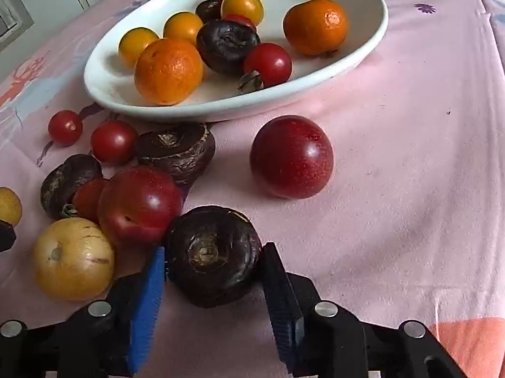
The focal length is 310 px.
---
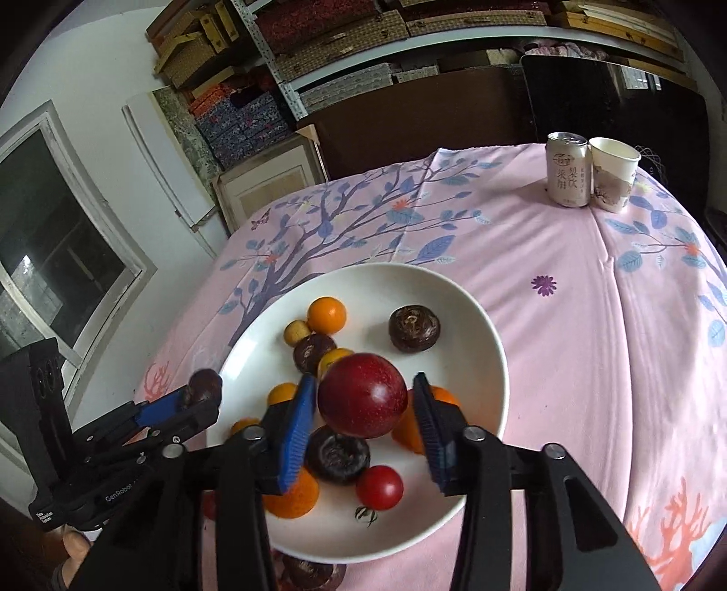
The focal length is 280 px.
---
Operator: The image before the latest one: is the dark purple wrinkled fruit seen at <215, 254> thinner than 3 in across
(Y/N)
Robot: Y.
